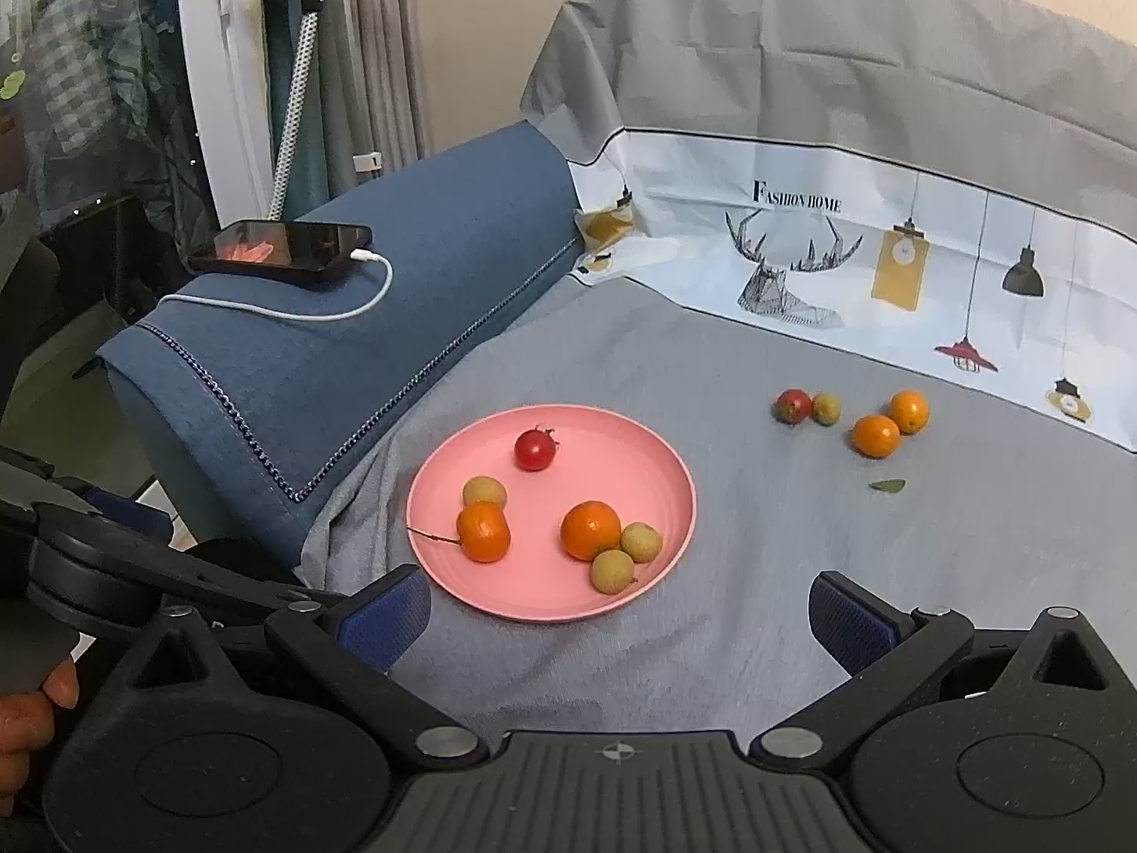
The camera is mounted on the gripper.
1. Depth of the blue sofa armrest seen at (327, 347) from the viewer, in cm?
37.5
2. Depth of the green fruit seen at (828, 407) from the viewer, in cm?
49.4
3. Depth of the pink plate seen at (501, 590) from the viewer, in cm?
36.0
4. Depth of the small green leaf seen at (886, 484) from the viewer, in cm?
44.1
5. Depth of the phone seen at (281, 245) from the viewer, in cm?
38.9
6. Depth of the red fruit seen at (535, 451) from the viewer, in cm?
43.4
